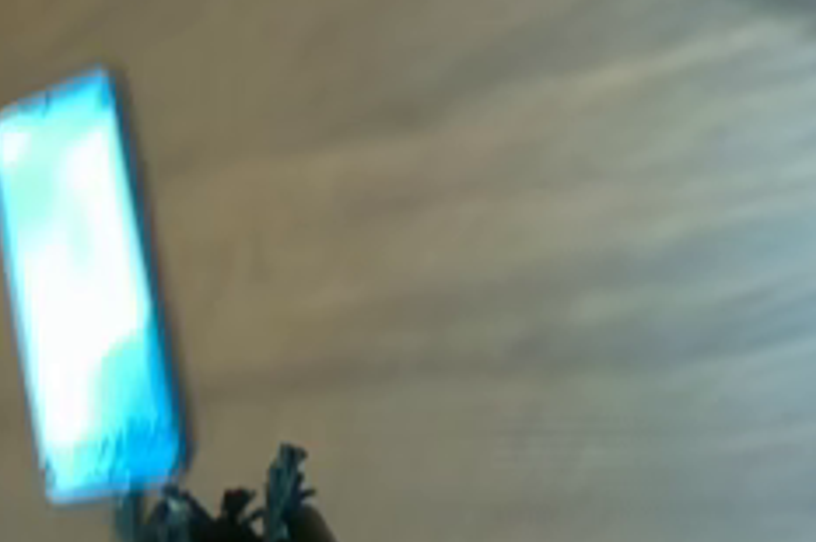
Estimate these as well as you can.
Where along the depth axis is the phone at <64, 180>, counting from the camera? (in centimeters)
46.9 centimeters.

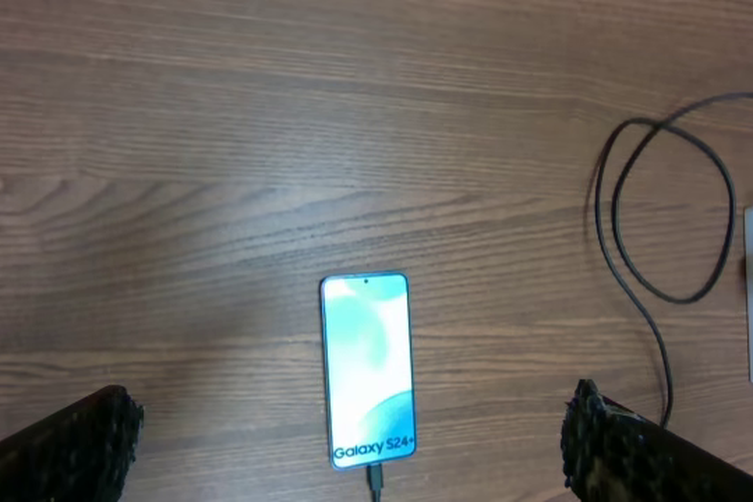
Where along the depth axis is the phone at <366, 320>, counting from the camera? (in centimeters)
37.5 centimeters.

